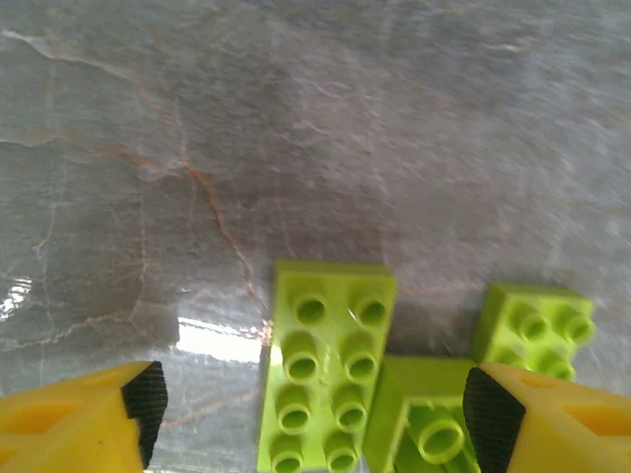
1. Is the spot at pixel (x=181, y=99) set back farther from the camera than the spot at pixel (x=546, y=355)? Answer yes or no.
no
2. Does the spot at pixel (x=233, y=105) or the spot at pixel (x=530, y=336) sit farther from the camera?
the spot at pixel (x=530, y=336)
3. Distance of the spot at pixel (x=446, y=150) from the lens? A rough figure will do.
about 10cm
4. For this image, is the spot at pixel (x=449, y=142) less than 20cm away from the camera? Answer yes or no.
yes
